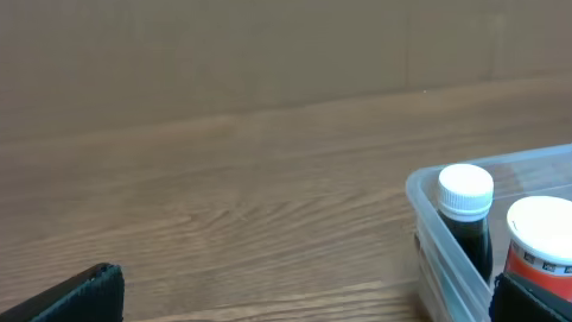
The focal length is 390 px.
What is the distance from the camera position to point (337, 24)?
0.564m

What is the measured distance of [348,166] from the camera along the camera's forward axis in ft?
1.464

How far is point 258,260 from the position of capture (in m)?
0.338

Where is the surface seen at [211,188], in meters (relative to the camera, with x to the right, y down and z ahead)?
(-0.083, 0.030, 0.441)

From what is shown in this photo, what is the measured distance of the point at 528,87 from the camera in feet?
1.891

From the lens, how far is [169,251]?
36.3 centimetres

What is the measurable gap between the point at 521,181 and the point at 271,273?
20.4cm

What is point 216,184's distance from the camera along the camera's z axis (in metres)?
0.447

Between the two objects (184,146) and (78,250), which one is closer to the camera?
(78,250)

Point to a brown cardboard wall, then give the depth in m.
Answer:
[222, 17], 0.549 m

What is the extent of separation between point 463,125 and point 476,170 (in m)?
0.315

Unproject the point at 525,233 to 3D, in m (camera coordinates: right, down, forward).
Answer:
(0.090, 0.027, 0.141)

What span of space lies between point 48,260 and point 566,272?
0.404 meters

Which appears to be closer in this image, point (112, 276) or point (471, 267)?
point (112, 276)

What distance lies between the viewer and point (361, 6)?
0.553 metres

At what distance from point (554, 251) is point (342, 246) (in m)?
0.216

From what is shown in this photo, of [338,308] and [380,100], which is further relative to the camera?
[380,100]

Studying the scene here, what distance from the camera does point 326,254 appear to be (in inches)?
13.13
